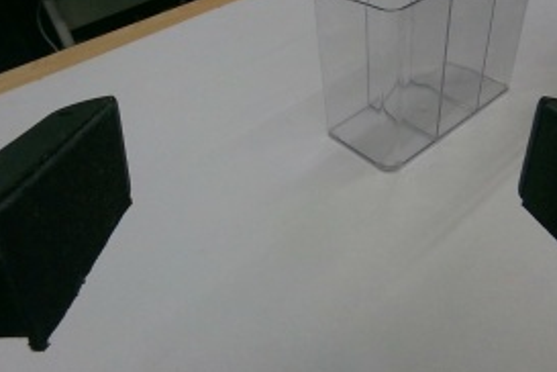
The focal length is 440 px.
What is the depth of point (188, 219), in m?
0.258
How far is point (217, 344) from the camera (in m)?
0.197
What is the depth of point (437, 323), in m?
0.191
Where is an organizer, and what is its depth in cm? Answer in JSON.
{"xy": [421, 11], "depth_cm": 21.1}
